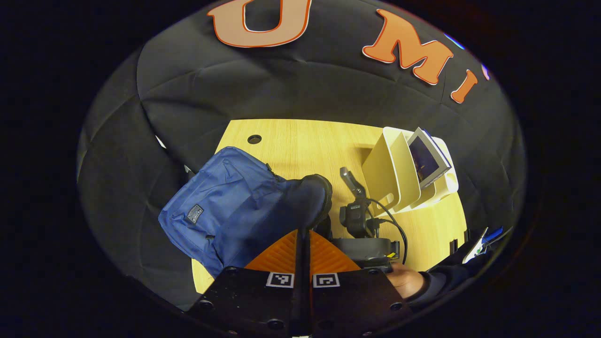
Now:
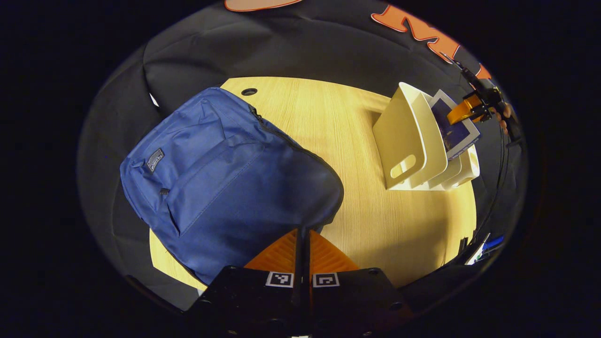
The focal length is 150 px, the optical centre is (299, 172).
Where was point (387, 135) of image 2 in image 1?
[373, 173]
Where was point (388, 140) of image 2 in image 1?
[374, 178]
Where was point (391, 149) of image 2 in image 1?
[377, 186]
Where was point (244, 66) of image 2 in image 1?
[245, 110]
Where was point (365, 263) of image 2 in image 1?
hidden
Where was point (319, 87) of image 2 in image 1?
[314, 127]
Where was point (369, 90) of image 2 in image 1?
[359, 124]
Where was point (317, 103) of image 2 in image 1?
[315, 148]
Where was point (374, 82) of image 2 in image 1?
[362, 116]
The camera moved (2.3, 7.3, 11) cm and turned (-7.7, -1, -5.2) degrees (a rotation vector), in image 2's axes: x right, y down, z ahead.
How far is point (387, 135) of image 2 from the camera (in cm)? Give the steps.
In image 1: (373, 173)
Lens distortion: too large to triangulate
Estimated depth: about 31.9 cm
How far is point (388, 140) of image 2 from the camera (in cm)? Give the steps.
In image 1: (374, 178)
Lens distortion: too large to triangulate
Estimated depth: about 31.6 cm
